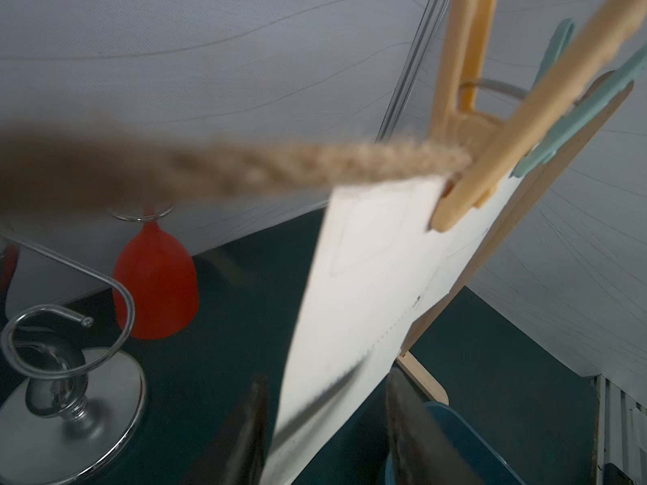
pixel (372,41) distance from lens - 54.0 centimetres
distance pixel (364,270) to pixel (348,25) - 55.3 centimetres
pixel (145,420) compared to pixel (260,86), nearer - pixel (145,420)
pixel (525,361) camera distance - 58.1 centimetres
